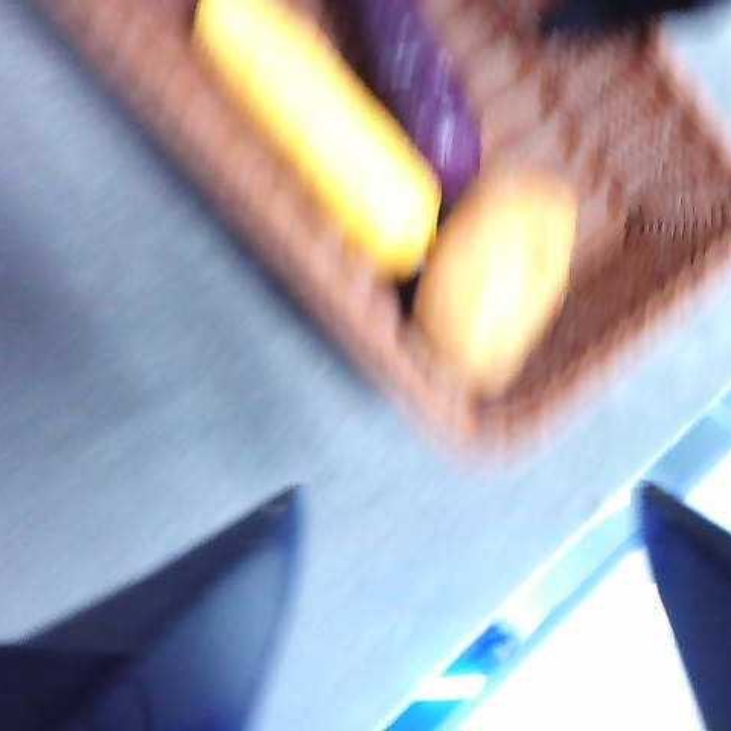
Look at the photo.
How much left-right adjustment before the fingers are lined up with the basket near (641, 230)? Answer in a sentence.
With respect to the gripper tips, the lateral displacement of the basket near (641, 230) is 0.098 m to the right.
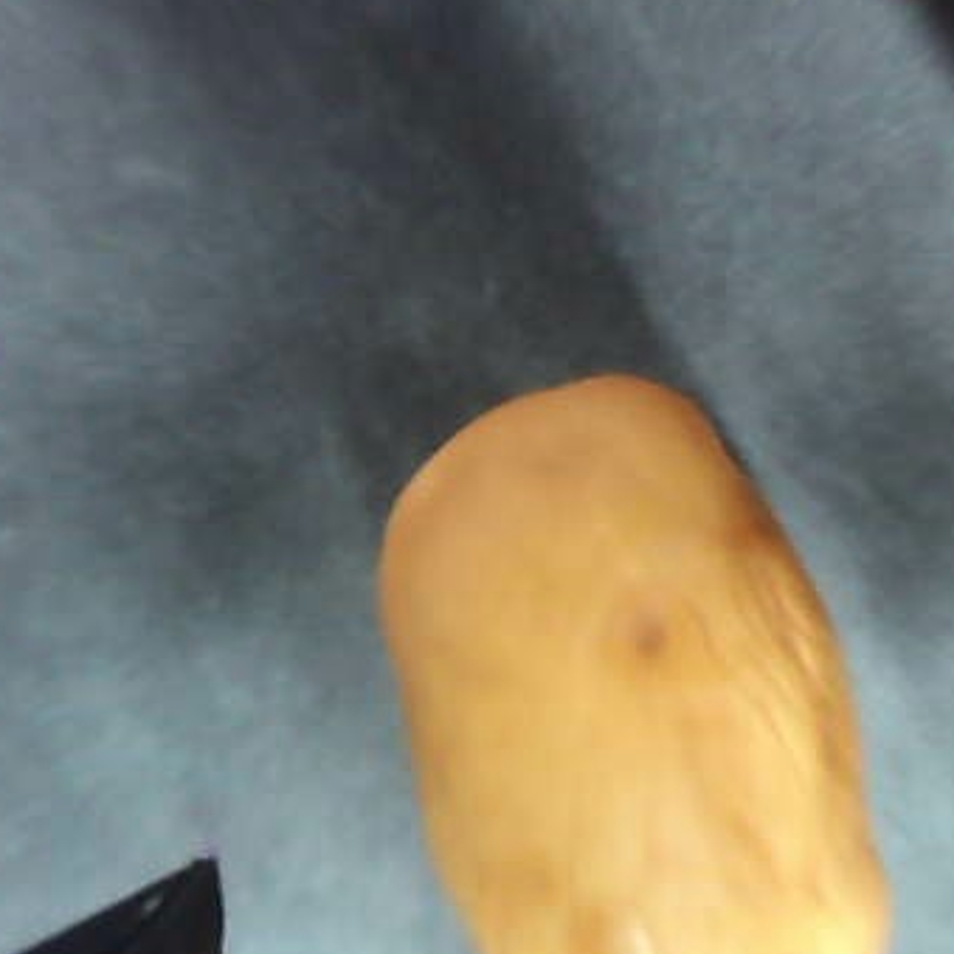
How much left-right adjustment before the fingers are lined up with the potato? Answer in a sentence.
With respect to the gripper tips, the lateral displacement of the potato is 0.003 m to the left.
